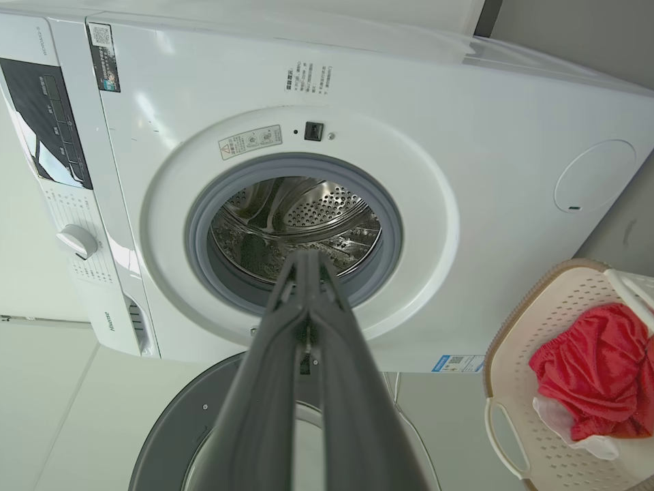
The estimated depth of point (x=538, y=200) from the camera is 19.5 inches.
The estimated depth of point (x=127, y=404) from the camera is 44.6 inches.
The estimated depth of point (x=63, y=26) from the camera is 12.2 inches.
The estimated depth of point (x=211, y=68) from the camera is 13.6 inches.
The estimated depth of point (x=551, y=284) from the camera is 18.8 inches.
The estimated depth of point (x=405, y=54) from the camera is 14.2 inches.
